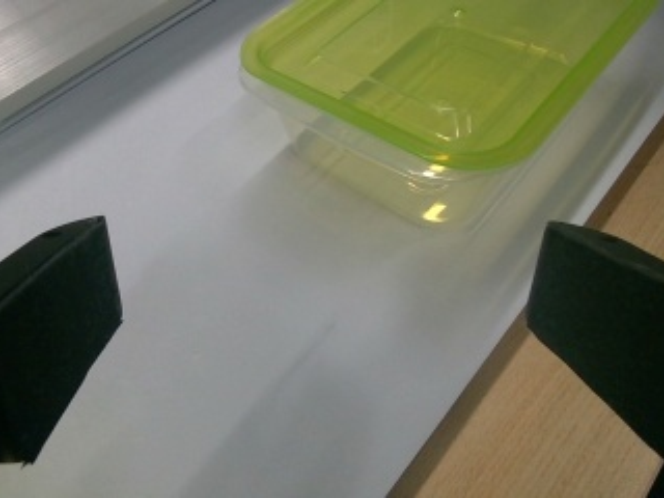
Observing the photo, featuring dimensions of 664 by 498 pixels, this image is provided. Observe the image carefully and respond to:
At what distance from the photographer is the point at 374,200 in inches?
7.52

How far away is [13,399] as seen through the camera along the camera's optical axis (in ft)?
0.214

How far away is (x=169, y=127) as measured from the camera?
0.222 metres

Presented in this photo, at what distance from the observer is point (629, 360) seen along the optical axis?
7.7 cm

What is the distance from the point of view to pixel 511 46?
245 mm

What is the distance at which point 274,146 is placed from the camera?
0.211 m

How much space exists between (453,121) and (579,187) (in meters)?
0.061

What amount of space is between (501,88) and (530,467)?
16.9 cm

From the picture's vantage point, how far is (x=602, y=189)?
0.191 m

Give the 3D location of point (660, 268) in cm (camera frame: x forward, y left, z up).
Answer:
(7.4, -5.1, -0.3)

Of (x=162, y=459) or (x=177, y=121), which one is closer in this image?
(x=162, y=459)

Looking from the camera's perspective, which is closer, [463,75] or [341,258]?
[341,258]

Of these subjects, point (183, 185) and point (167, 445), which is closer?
point (167, 445)

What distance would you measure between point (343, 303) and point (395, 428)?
4.5 cm

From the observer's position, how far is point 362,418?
14.1cm

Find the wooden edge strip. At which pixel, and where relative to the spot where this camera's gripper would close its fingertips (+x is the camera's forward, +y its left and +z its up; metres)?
(538, 413), offset (0.045, -0.069, -0.053)

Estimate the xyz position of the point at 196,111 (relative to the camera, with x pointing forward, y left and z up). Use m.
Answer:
(0.228, 0.070, 0.071)

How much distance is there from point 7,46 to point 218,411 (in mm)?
251
